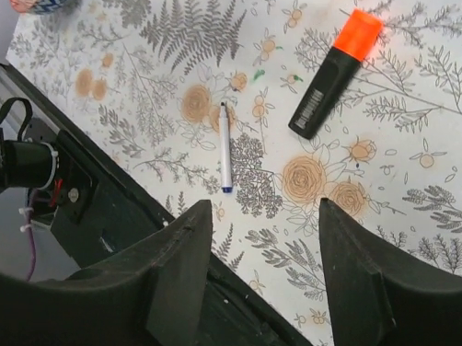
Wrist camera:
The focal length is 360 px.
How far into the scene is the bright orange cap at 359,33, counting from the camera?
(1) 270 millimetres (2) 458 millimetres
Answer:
(1) 270 millimetres
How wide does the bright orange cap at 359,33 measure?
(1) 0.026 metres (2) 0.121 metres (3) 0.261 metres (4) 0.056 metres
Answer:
(1) 0.026 metres
